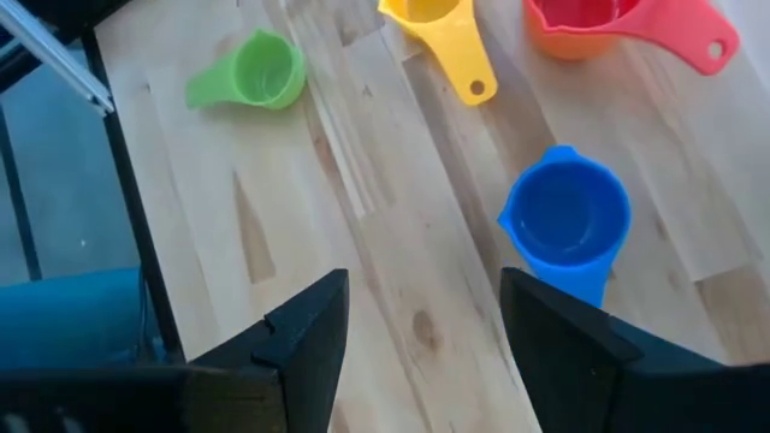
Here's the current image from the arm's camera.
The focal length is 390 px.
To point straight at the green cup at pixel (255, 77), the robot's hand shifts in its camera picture up.
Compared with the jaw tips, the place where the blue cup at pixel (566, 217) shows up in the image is higher.
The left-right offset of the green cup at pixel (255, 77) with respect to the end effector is 5.6 in left.
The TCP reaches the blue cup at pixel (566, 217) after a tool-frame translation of 4.7 in right, 1.9 in down and 7.2 in forward.
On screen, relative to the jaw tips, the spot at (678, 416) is lower.
